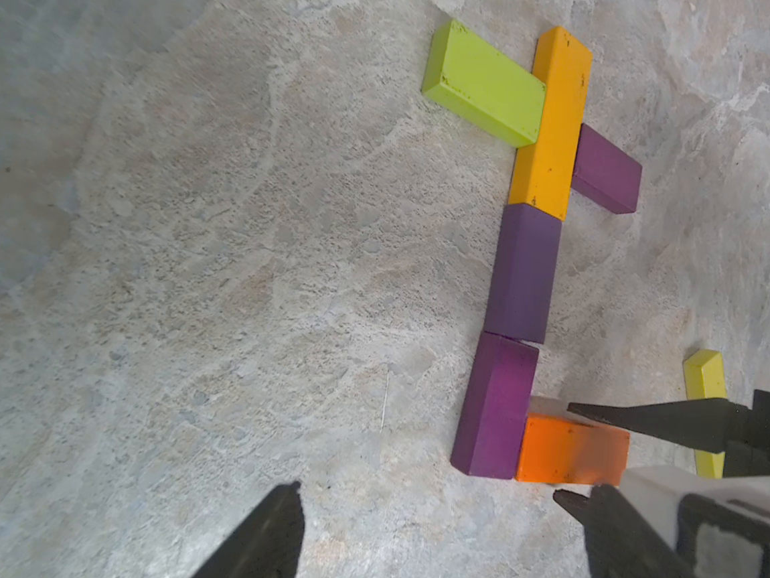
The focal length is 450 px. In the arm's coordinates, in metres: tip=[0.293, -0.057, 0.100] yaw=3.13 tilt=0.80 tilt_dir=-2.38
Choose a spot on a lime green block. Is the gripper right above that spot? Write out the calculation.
Lime green block: pixel (483, 85)
Going straight down, the gripper lands at: (308, 403)
Error right in the picture ≈ 0.070 m
Error up in the picture ≈ 0.122 m
Picture right, in the arm's axes = (cos(yaw), sin(yaw)) = (cos(3.13), sin(3.13)) = (-1.000, 0.012)
Picture up, in the arm's axes = (-sin(yaw), cos(yaw)) = (-0.012, -1.000)
Move = error right × picture right + error up × picture up = 0.070 × (-1.000, 0.012) + 0.122 × (-0.012, -1.000) = (-0.071, -0.121) m
Target = tip + move = (0.293, -0.057) + (-0.071, -0.121) = (0.222, -0.178) m
Length of the move = √((-0.071)² + (-0.121)²) = 0.140 m
Lined up (within 0.02 m)? 0.140 ≥ 0.02, so no
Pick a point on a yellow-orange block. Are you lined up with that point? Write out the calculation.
Yellow-orange block: pixel (554, 123)
Going straight down, the gripper lands at: (308, 403)
Error right in the picture ≈ 0.116 m
Error up in the picture ≈ 0.114 m
Picture right, in the arm's axes = (cos(yaw), sin(yaw)) = (cos(3.13), sin(3.13)) = (-1.000, 0.012)
Picture up, in the arm's axes = (-sin(yaw), cos(yaw)) = (-0.012, -1.000)
Move = error right × picture right + error up × picture up = 0.116 × (-1.000, 0.012) + 0.114 × (-0.012, -1.000) = (-0.117, -0.113) m
Target = tip + move = (0.293, -0.057) + (-0.117, -0.113) = (0.176, -0.170) m
Length of the move = √((-0.117)² + (-0.113)²) = 0.163 m
Lined up (within 0.02 m)? 0.163 ≥ 0.02, so no
